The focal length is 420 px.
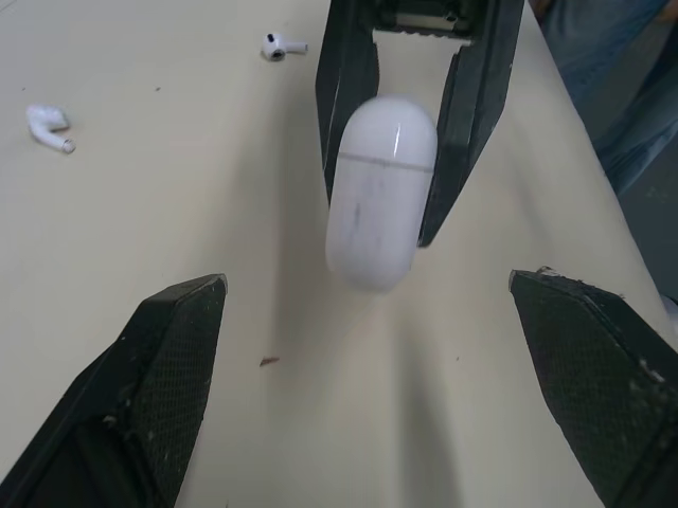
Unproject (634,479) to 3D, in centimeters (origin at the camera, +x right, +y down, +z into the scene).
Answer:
(4.3, 3.3, 6.2)

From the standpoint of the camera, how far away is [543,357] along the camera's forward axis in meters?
0.087

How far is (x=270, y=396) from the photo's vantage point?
14.0 centimetres

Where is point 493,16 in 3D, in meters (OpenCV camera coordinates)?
(0.040, -0.063, 0.110)

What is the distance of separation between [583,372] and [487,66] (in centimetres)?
7.6

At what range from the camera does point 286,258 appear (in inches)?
6.94

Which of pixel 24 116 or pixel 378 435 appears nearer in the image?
pixel 378 435

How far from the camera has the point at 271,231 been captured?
18.5 cm

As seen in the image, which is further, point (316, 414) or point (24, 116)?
point (24, 116)

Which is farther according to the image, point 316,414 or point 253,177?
point 253,177

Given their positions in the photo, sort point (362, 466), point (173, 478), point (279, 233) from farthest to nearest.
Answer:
point (279, 233) > point (362, 466) > point (173, 478)

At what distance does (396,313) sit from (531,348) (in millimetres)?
75

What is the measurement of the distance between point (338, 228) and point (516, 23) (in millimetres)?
76

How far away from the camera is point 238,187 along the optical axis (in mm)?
199

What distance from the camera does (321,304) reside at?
0.164 meters

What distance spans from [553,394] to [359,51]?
10.0 cm

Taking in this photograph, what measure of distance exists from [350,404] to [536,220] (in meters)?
0.132

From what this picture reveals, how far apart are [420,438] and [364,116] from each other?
10.4cm

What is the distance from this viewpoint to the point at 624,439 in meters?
0.064

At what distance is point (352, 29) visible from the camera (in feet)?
0.389

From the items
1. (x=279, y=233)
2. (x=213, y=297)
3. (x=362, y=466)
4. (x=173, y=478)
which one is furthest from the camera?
(x=279, y=233)

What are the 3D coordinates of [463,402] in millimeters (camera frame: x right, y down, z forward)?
(42, 51, 146)

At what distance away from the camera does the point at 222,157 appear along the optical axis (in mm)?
211
